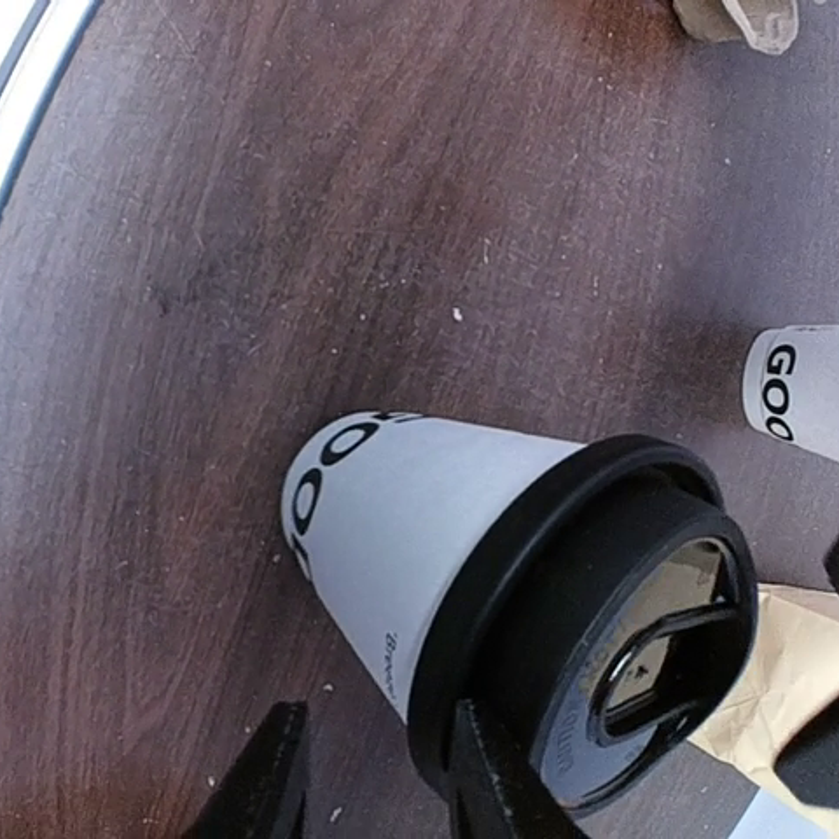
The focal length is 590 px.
Find: distance between gripper tips and the lidless white cup at pixel <829, 392>.
A: 270 mm
B: 131 mm

A

